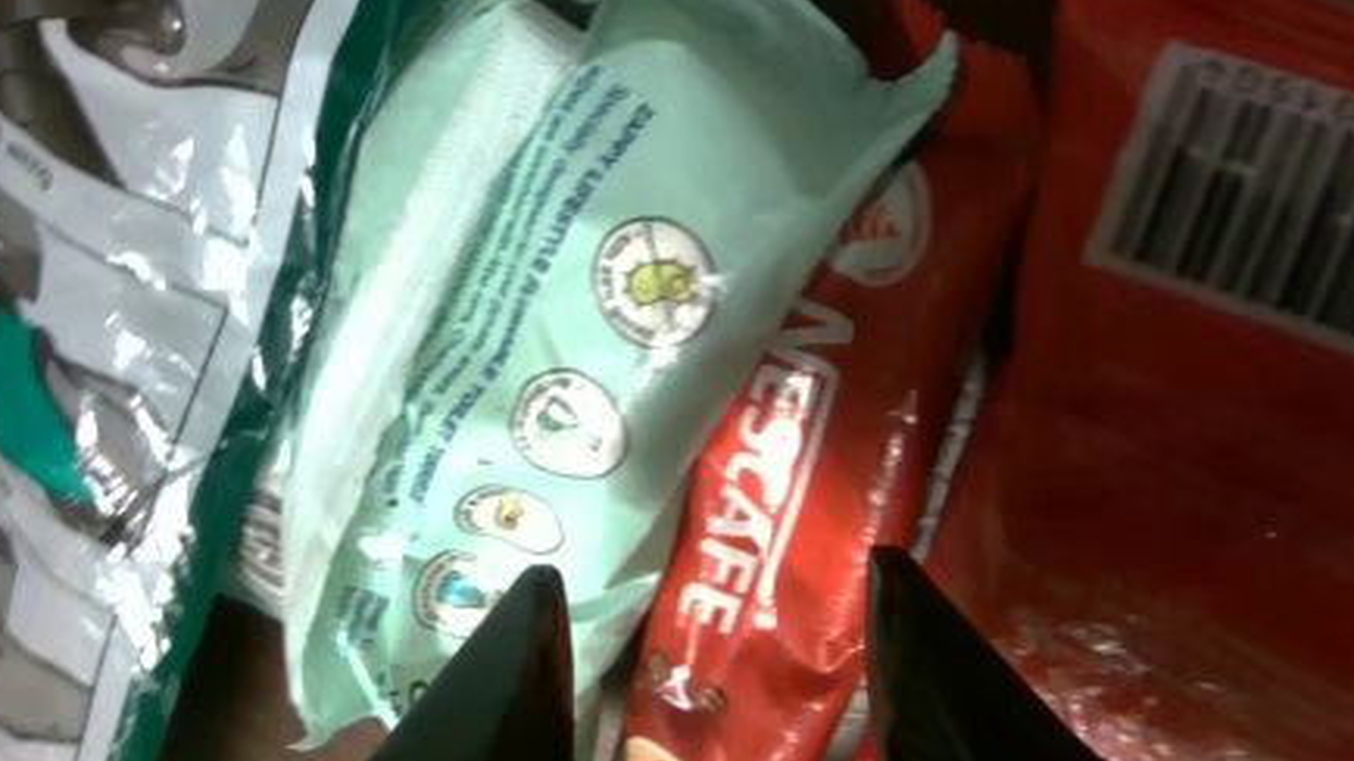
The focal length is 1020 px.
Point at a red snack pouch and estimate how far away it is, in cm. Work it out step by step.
Position in the image: (815, 460)
Edge pixels: (729, 416), (924, 483)
Size in the image = sqrt((924 - 729)^2 + (483 - 416)^2) = 206 px
Actual size: about 2.2 cm
Depth = focal length * actual size / size in the image = 1020 * 2.2 / 206 = 10.9 cm
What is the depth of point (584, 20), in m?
0.105
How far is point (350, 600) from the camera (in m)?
0.129
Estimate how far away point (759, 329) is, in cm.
10.3
